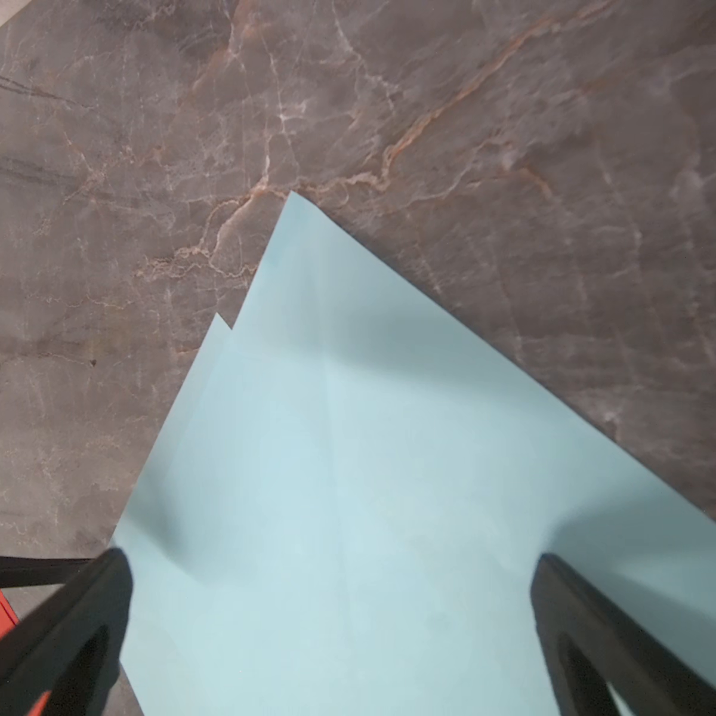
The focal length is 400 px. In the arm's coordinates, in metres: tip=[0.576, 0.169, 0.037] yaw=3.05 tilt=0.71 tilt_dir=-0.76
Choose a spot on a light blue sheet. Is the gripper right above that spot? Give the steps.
Light blue sheet: at (369, 473)
Going straight down, the gripper lands at: (381, 530)
Error right in the picture ≈ -0.003 m
Error up in the picture ≈ 0.015 m
Picture right, in the arm's axes = (cos(yaw), sin(yaw)) = (cos(3.05), sin(3.05)) = (-0.996, 0.091)
Picture up, in the arm's axes = (-sin(yaw), cos(yaw)) = (-0.091, -0.996)
Move = error right · picture right + error up · picture up = -0.003 · (-0.996, 0.091) + 0.015 · (-0.091, -0.996) = (0.002, -0.015) m
Target = tip + move = (0.576, 0.169) + (0.002, -0.015) = (0.578, 0.154) m
Distance to move = √(0.002² + (-0.015)²) = 0.015 m
Lined up (within 0.02 m)? 0.015 < 0.02, so yes
